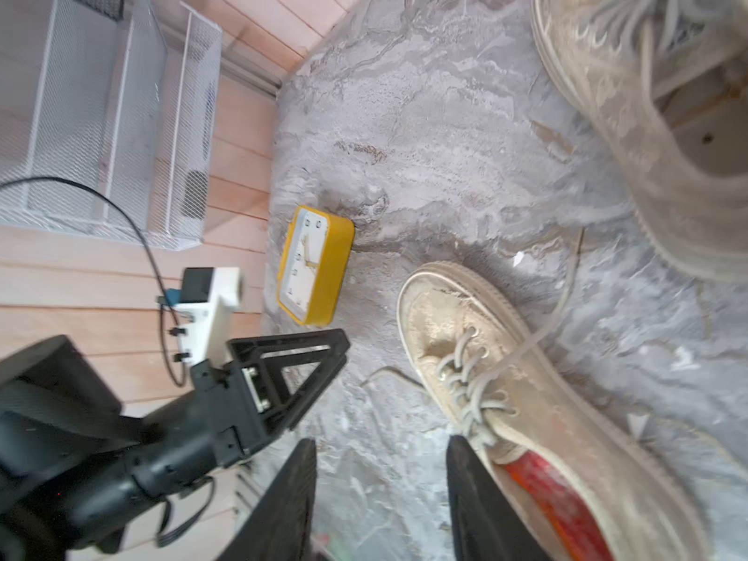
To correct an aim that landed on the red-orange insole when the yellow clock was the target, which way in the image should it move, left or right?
left
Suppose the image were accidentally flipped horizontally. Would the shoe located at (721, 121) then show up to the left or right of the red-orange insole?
left
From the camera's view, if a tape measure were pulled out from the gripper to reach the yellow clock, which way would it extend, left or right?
left
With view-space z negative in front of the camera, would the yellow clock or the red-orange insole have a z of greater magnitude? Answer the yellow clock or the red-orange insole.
the yellow clock
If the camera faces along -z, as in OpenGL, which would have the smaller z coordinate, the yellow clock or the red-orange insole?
the yellow clock
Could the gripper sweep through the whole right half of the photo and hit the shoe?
yes
